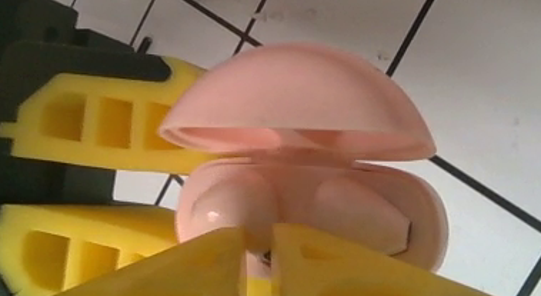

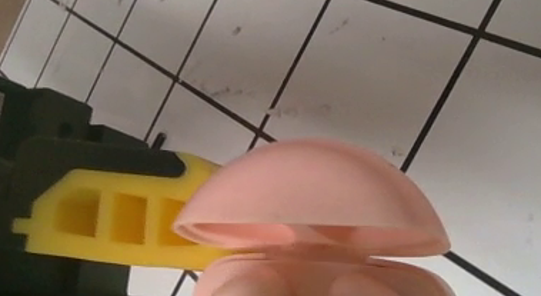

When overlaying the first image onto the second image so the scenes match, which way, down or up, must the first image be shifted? Down
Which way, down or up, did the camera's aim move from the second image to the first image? Down
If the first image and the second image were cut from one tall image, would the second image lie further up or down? Up
